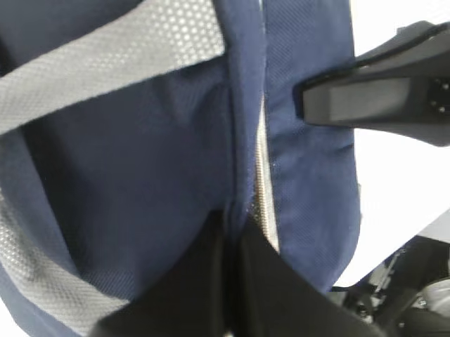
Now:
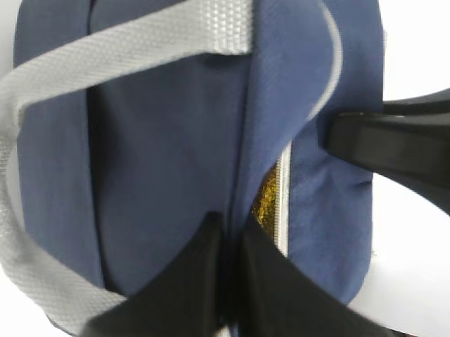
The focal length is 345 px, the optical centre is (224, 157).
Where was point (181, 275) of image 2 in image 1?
on the gripper
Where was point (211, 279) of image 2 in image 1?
on the gripper
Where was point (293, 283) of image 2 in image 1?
on the gripper
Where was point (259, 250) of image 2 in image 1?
on the gripper
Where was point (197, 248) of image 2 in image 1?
on the gripper
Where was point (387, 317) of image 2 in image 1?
out of view
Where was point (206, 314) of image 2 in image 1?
on the gripper
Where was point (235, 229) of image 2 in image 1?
on the gripper
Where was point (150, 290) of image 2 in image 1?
on the gripper
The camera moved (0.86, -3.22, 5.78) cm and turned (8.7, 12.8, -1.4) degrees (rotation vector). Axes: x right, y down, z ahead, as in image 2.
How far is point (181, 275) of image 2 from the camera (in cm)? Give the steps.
In image 1: it moves with the camera, so can't triangulate
Depth by eye ≈ 7.7 cm
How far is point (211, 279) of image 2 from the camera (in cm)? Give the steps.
In image 1: it moves with the camera, so can't triangulate
Depth by eye ≈ 7.9 cm
